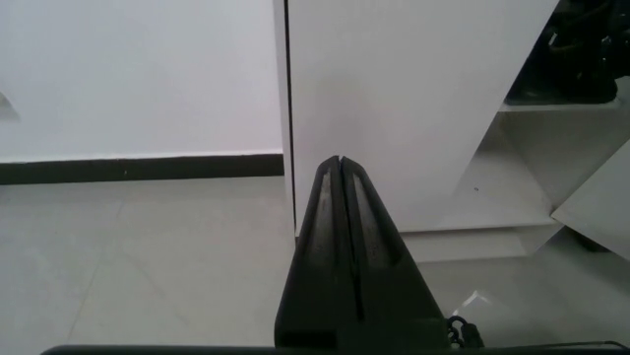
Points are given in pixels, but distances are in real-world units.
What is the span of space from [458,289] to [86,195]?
0.768m

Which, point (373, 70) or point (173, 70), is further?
point (173, 70)

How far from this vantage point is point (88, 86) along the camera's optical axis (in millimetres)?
546

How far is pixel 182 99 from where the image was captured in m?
0.577

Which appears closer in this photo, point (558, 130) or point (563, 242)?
point (558, 130)

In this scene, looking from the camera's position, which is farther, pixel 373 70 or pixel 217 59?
pixel 217 59

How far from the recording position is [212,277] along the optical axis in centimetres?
57.6

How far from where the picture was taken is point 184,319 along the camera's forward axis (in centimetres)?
53.1

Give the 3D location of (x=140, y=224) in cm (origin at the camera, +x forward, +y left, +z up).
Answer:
(63.3, 34.5, -8.6)

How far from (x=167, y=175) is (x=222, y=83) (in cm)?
25.3

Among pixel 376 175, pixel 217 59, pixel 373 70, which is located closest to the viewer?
pixel 373 70

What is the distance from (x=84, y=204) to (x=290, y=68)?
1.955 feet

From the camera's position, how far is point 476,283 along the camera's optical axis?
0.596 meters

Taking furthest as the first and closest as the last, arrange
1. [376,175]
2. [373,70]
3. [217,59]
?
1. [217,59]
2. [376,175]
3. [373,70]

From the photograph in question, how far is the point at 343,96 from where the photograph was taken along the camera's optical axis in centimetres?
32.5

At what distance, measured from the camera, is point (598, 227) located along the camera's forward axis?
1.555 feet

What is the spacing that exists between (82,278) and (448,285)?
26.14 inches

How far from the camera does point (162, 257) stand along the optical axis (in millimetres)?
594

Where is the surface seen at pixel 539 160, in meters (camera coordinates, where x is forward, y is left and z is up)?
(0.550, -0.393, 0.036)

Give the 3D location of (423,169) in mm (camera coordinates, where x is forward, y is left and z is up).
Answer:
(416, -143, 16)

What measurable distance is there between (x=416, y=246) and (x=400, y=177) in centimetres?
25.3

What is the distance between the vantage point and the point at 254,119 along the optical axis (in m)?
0.619

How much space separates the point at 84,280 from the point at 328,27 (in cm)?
59.7
